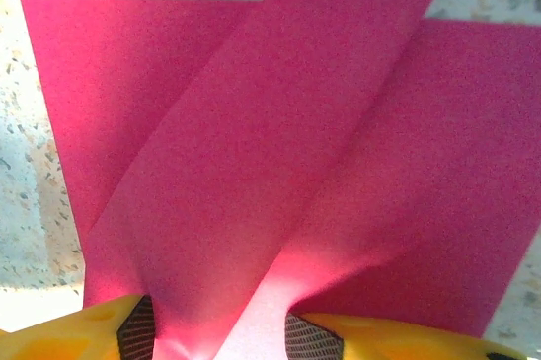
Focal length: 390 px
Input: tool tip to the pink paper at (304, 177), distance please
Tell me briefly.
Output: 4.6 centimeters in a straight line.
